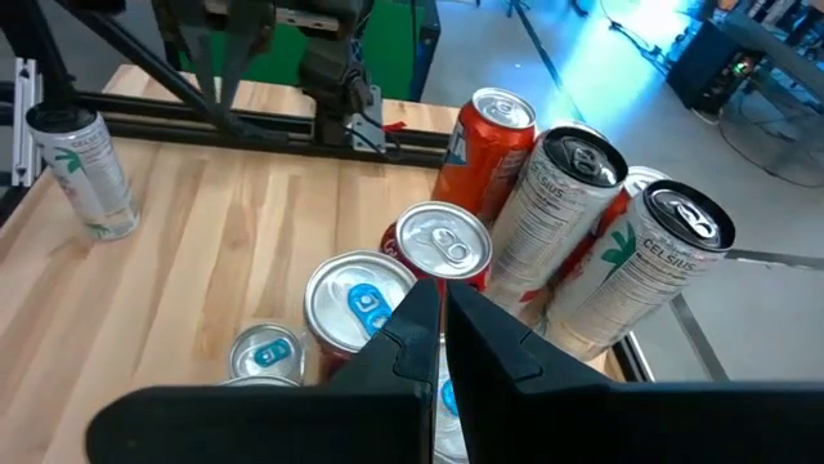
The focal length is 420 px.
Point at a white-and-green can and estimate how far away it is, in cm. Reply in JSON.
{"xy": [70, 133], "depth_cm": 37.9}
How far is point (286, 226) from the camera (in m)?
0.552
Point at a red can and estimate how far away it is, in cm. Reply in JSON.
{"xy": [493, 134], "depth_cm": 32.2}
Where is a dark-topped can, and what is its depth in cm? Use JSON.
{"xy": [667, 240], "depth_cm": 22.4}
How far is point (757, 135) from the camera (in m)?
2.891
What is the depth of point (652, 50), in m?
3.423
